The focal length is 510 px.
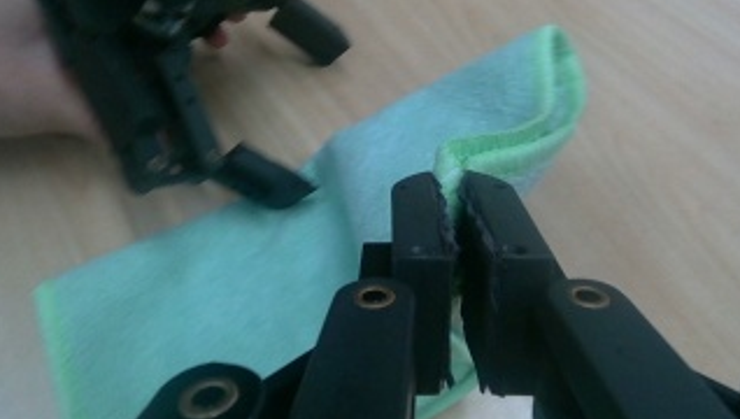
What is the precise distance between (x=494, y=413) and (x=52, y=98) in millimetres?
213

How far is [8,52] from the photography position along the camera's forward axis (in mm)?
206

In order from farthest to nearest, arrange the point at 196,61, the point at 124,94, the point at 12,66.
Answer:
the point at 196,61
the point at 12,66
the point at 124,94

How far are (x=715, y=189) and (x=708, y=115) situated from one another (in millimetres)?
49

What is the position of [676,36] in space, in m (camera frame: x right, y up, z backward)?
(0.181, 0.103, -0.282)

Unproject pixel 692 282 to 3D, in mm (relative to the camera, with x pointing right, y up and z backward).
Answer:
(136, -31, -205)

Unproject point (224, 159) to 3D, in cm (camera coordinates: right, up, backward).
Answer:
(-5.8, 2.0, -20.8)

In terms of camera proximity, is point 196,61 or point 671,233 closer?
point 671,233

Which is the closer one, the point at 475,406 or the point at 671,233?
the point at 475,406

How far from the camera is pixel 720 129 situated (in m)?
0.246

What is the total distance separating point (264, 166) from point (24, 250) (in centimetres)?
12.0

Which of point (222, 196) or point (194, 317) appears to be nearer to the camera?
point (194, 317)

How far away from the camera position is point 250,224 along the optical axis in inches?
9.13

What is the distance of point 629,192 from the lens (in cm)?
23.0

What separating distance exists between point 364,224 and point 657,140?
0.155 m

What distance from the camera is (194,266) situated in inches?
8.82

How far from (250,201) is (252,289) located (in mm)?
44

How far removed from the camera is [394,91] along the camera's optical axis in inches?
10.76

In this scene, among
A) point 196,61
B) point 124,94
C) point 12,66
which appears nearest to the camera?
point 124,94

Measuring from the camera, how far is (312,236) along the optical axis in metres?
0.226

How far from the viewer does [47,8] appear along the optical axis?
19.2cm

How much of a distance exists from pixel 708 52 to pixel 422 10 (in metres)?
0.170

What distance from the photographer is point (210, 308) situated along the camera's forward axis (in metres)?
0.214
